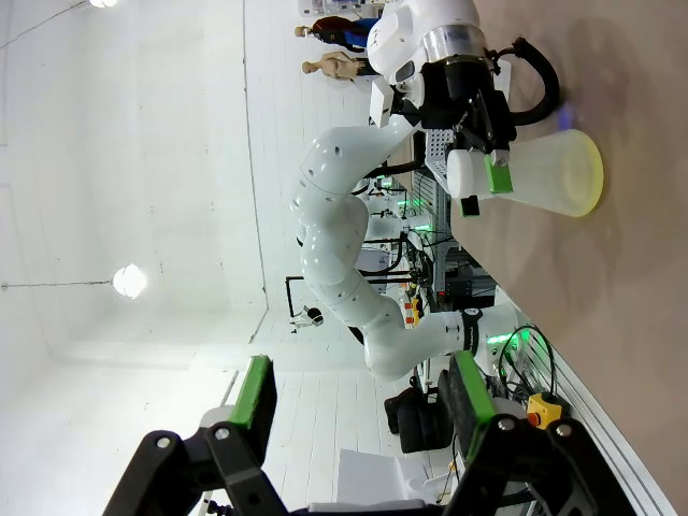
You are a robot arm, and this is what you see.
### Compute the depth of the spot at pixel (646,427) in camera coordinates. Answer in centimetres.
around 27.4 cm

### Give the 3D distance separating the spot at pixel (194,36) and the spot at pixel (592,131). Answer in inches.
around 194.8 in

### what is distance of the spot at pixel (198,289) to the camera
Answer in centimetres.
around 494.2 cm

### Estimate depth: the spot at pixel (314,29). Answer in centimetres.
around 363.3 cm

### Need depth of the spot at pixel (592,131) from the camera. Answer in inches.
around 14.5 in

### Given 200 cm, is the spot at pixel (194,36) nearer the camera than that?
no

